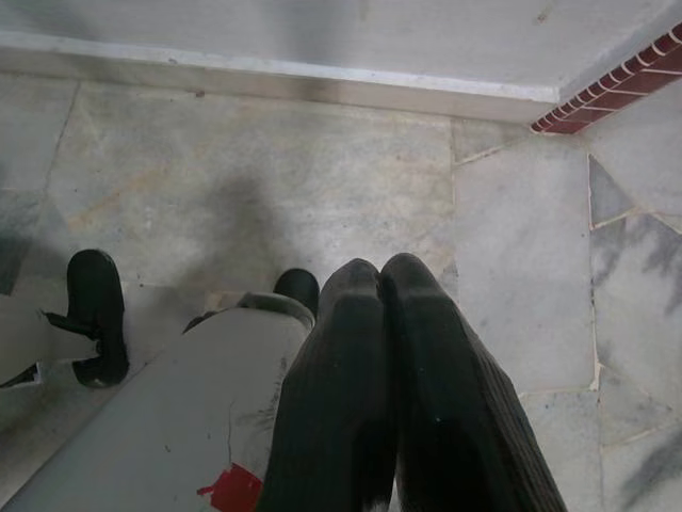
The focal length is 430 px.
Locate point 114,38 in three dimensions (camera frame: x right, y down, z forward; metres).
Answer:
(-0.274, -0.259, 0.524)

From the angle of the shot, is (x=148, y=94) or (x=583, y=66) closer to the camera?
(x=583, y=66)

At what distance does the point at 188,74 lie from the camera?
22.75 inches

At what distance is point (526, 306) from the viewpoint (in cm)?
64.8

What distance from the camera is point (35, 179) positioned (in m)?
0.622

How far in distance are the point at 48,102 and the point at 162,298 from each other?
0.326m

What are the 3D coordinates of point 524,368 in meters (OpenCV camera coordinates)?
(0.278, 0.175, 0.647)

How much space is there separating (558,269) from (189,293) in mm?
552

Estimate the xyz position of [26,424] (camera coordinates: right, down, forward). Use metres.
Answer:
(-0.443, 0.243, 0.610)

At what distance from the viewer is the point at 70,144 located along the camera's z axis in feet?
2.049

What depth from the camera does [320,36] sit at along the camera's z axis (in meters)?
0.477

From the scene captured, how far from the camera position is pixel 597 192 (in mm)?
655

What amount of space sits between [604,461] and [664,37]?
0.582 m

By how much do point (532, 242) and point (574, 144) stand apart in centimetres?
16.4

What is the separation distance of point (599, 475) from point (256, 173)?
68.6 cm

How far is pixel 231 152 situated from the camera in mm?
631

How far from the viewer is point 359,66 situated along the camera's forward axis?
54.0 centimetres

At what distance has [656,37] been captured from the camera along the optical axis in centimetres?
41.3

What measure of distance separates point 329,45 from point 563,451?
660 millimetres

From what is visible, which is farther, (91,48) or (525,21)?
(91,48)

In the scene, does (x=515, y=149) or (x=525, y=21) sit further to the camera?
(x=515, y=149)
